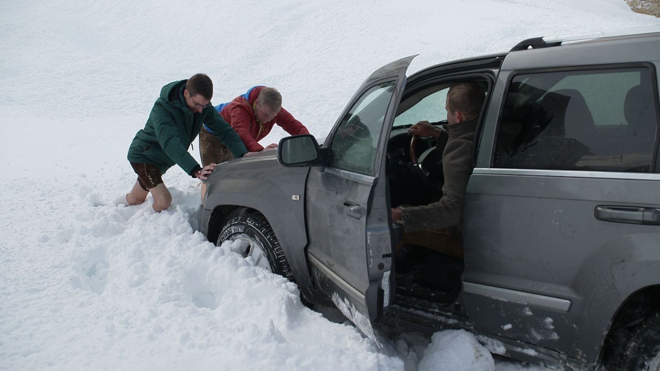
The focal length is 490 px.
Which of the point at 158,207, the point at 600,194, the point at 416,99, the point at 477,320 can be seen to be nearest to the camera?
the point at 600,194

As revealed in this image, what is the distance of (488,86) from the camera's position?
8.97 feet

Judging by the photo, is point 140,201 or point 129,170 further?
point 129,170

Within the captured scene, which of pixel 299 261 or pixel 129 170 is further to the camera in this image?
pixel 129 170

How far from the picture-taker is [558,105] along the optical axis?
2338mm

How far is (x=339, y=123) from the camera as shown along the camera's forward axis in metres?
3.05

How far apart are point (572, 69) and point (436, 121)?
1.88 metres

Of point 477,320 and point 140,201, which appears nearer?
point 477,320

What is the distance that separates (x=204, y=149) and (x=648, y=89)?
4.89 meters

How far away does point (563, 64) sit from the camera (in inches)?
91.5

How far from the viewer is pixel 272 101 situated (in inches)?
202

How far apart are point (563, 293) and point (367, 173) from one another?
1095mm

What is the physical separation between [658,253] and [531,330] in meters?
0.71

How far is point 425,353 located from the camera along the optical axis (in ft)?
9.03

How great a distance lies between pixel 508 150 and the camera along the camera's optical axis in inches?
96.7

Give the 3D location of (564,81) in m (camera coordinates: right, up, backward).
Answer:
(1.13, 0.50, -2.34)

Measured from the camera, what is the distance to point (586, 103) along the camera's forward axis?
2260 mm

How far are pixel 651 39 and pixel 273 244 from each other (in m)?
2.45

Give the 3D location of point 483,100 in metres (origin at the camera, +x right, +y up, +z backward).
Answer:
(0.92, 0.51, -2.91)

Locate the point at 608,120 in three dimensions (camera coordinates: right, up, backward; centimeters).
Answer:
(125, 29, -219)

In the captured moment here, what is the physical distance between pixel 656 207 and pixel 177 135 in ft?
12.5

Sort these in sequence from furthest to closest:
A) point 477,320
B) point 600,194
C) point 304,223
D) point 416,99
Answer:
point 416,99 > point 304,223 > point 477,320 > point 600,194

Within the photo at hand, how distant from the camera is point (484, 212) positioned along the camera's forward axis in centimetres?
244
